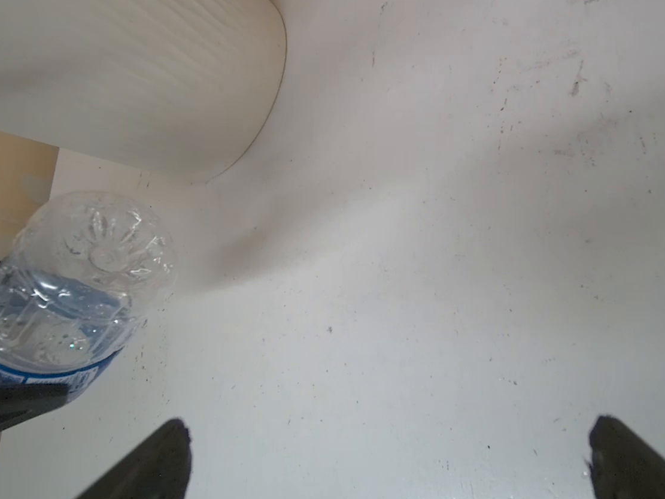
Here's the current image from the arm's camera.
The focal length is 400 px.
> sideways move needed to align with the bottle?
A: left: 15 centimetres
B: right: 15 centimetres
A
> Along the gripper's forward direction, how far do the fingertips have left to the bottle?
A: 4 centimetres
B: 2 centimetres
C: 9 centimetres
C
